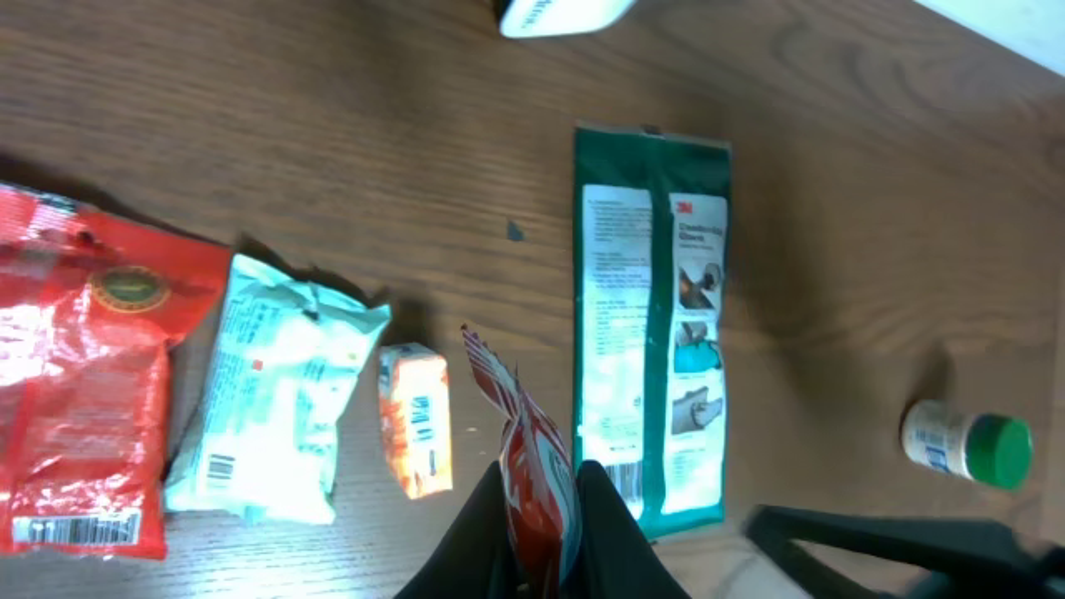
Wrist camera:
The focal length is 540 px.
distance camera to the green-lidded jar (cm): 50.3
the jar lid grasp width (cm): 6.3
deeper of the red snack bag at (112,285) and the jar lid: jar lid
grip width for the green-lidded jar (cm): 6.1
